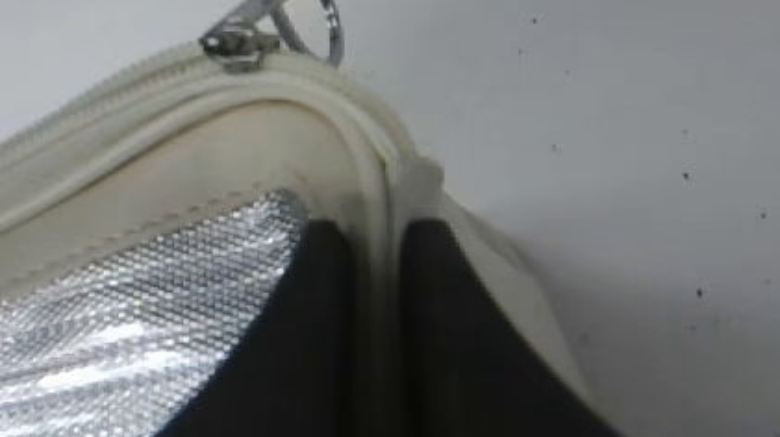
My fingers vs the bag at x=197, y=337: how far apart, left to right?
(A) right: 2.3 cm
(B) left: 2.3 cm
B

